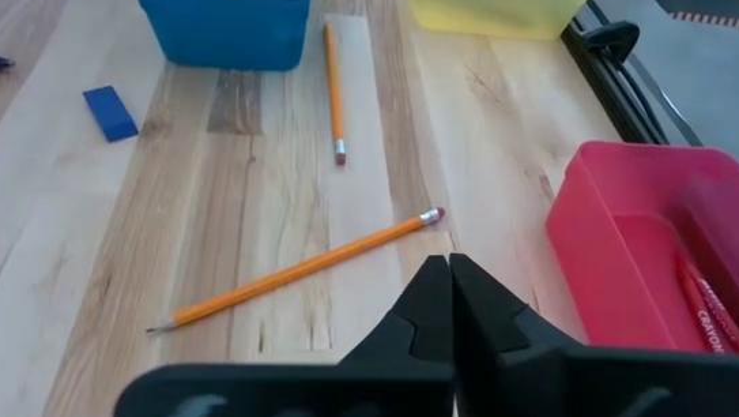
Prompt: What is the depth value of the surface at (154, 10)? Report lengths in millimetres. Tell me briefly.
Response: The surface at (154, 10) appears at a camera distance of 324 mm.

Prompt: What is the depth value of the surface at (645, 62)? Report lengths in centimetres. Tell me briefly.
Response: The range from the camera to the surface at (645, 62) is 216.9 cm.

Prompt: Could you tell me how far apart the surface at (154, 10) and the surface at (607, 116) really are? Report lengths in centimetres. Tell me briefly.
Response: As the crow flies, the surface at (154, 10) to the surface at (607, 116) is 39.6 cm.

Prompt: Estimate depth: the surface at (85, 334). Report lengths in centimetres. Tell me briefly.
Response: The range from the camera to the surface at (85, 334) is 23.0 cm.

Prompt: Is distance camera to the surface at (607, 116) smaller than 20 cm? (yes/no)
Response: No

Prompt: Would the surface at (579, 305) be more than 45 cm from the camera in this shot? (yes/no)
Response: No

